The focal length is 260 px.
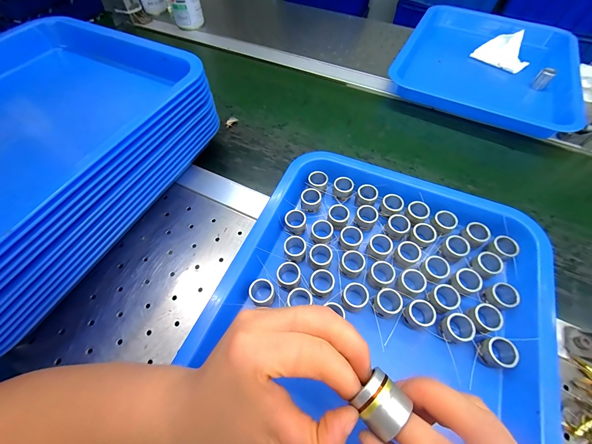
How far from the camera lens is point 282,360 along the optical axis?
126 mm

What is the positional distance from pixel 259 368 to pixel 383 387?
64 mm

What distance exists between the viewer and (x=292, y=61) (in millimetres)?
540

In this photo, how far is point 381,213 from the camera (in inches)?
12.90

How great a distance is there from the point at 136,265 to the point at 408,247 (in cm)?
31.3

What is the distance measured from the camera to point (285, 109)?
46.4cm

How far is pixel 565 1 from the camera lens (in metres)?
1.07

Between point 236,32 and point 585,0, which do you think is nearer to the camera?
point 585,0

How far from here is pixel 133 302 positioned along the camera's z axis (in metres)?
0.28

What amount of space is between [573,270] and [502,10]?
1.53 metres

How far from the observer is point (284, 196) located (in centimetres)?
31.6

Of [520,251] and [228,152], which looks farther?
[228,152]

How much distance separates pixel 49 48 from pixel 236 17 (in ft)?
4.86

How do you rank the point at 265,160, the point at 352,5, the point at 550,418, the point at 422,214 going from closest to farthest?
1. the point at 550,418
2. the point at 422,214
3. the point at 265,160
4. the point at 352,5

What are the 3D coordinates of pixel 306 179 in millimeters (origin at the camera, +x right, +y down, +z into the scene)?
(14, -55, 339)

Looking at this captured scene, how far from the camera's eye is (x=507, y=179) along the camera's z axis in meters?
0.38

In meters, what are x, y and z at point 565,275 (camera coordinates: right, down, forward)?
(0.311, 0.062, 0.305)

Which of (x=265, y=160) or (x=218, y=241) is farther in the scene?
(x=265, y=160)

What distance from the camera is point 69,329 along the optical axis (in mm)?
271

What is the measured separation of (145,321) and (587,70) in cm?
87.5

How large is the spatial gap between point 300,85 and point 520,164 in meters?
0.39

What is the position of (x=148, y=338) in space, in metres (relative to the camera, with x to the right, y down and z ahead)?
(-0.150, 0.118, 0.268)

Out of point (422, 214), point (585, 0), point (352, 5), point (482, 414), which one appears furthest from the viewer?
point (352, 5)
